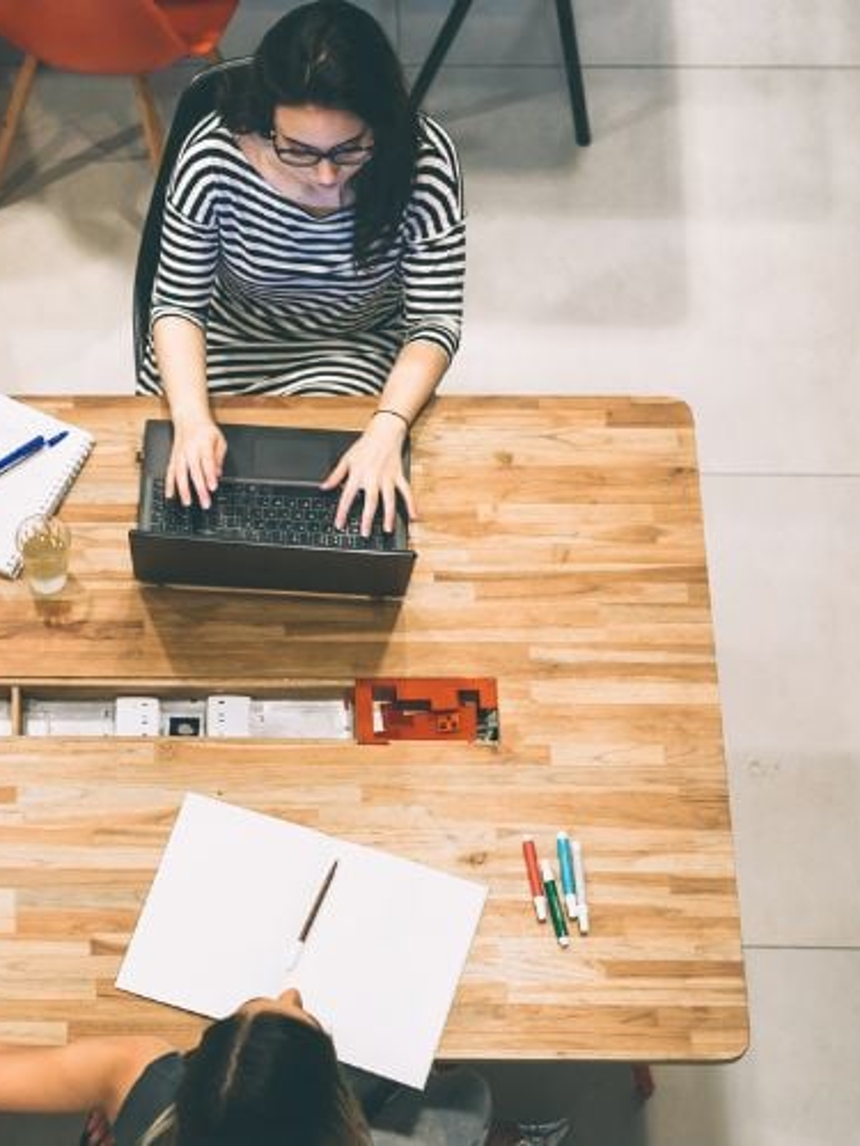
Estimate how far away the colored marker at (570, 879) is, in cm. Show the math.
Edge pixels: (562, 831), (579, 927)
Actual size across the view ≈ 14.0 cm
Size in pixels = √((579 − 562)² + (927 − 831)²) = 97 px
Focal length ≈ 1590 px
Distance = focal length × actual size ÷ size in pixels = 1590 × 14.0 ÷ 97 = 229.5 cm
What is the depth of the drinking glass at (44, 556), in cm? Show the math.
Edge pixels: (44, 515), (44, 597)
Actual size across the view ≈ 12.3 cm
Size in pixels = 597 − 515 = 82 px
Distance = focal length × actual size ÷ size in pixels = 1590 × 12.3 ÷ 82 = 238.5 cm
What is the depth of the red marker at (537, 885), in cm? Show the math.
Edge pixels: (527, 837), (543, 923)
Actual size across the view ≈ 12.5 cm
Size in pixels = √((543 − 527)² + (923 − 837)²) = 87 px
Distance = focal length × actual size ÷ size in pixels = 1590 × 12.5 ÷ 87 = 228.4 cm
